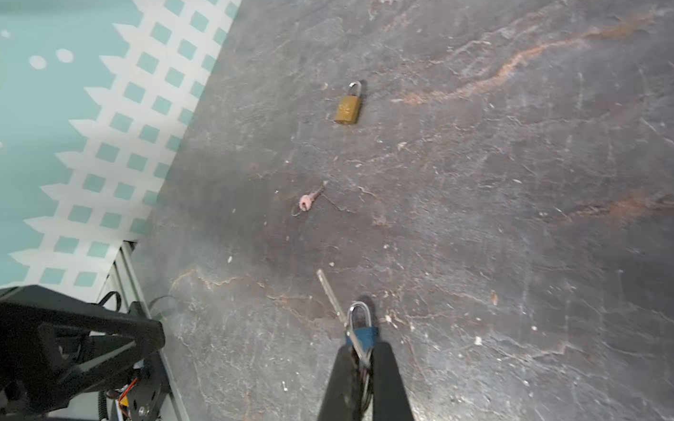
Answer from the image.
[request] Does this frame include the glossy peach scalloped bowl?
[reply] No.
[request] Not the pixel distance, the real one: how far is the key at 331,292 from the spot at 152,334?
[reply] 12.3 centimetres.
